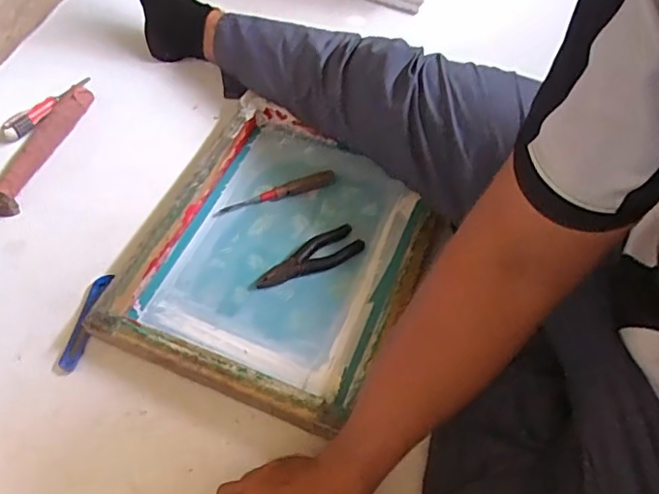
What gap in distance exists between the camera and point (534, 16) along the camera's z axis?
1145 mm

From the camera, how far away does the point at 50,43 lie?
91.5 cm

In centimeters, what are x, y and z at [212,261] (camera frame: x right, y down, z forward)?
(-15.5, 1.9, 70.0)

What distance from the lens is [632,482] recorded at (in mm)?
443

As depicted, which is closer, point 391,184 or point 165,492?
point 165,492

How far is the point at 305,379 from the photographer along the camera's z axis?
0.614m

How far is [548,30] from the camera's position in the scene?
3.803ft

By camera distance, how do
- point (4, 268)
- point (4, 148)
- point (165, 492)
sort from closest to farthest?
point (165, 492)
point (4, 268)
point (4, 148)

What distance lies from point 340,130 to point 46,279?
1.458 feet

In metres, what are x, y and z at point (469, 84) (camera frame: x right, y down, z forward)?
(0.150, -0.176, 0.618)

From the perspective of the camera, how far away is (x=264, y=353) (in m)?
0.625

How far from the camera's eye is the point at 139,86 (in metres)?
0.862

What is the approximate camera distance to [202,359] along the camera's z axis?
583mm

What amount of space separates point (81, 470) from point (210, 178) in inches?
15.82

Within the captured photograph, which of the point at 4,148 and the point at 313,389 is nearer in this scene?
the point at 313,389

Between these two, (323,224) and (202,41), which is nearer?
(323,224)

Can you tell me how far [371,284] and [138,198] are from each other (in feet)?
1.222

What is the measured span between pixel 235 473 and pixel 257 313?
0.187 m

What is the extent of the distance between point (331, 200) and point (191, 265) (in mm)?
207

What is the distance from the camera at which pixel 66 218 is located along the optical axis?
72.9 centimetres

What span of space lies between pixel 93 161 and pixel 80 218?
97mm

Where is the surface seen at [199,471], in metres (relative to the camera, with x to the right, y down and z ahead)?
(-0.137, 0.236, 0.550)

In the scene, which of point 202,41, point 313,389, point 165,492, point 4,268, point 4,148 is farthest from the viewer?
point 202,41
